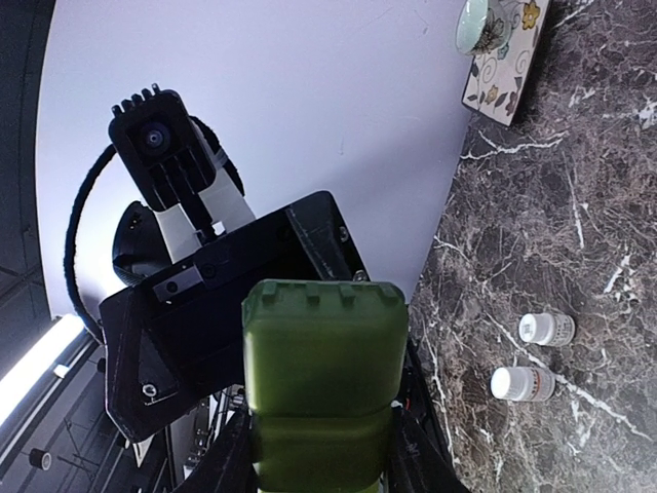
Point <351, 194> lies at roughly 68.0 centimeters from the camera.
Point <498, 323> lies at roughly 38.8 centimeters from the camera.
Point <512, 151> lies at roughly 42.1 centimeters from the camera.
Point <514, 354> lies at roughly 33.9 centimeters from the camera.
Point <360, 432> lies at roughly 7.4 centimeters from the camera.
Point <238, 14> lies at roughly 54.6 centimeters from the camera.
